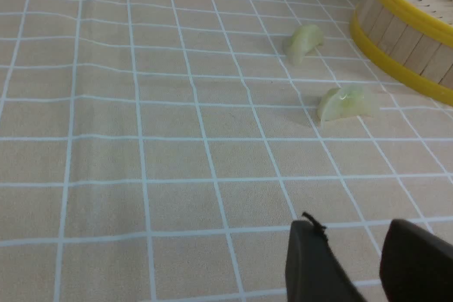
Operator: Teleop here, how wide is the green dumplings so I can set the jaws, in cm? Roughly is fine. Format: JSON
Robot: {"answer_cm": 3}
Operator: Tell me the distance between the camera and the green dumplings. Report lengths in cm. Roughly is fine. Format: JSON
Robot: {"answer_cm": 42}
